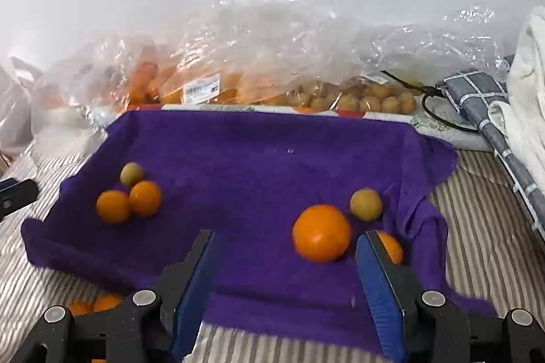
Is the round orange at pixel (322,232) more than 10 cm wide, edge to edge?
no
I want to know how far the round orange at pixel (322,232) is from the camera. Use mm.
210 mm
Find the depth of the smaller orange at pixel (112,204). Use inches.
9.9 in
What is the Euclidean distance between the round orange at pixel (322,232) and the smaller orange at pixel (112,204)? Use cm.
18.7 cm
